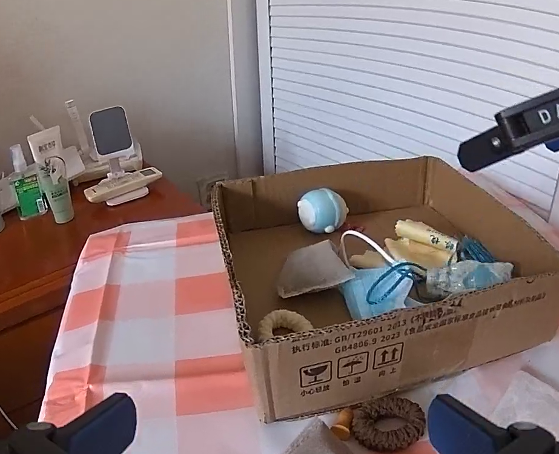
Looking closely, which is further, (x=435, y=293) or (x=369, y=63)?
(x=369, y=63)

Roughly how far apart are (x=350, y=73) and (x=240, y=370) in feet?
2.14

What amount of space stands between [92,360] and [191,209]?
1.270 feet

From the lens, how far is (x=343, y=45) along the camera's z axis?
80.5 cm

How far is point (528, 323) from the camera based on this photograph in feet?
0.97

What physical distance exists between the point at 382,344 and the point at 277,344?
68 millimetres

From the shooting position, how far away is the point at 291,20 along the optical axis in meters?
0.90

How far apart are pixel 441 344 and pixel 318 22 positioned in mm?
741

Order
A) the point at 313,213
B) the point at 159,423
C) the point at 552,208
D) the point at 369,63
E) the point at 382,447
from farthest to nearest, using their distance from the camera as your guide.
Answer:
the point at 369,63 → the point at 552,208 → the point at 313,213 → the point at 159,423 → the point at 382,447

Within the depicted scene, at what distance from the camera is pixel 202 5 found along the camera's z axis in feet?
3.07

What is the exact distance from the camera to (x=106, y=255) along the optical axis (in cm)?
47.0

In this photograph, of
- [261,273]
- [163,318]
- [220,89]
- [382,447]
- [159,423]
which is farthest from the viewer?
[220,89]

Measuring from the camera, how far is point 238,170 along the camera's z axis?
3.837 feet

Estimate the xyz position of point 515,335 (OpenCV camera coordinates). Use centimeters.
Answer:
(17.7, 7.6, 29.9)

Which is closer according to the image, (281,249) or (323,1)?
(281,249)

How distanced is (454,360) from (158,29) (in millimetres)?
899

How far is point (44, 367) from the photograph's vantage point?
0.58m

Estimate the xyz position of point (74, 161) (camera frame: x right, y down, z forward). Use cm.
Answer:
(-38.8, -13.4, 79.6)

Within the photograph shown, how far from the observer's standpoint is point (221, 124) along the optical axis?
109.4 centimetres

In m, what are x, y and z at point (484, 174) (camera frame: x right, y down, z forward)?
(0.310, -0.088, 0.638)

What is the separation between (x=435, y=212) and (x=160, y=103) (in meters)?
0.71

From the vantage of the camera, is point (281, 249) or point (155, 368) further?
point (281, 249)

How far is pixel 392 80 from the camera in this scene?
0.73 meters
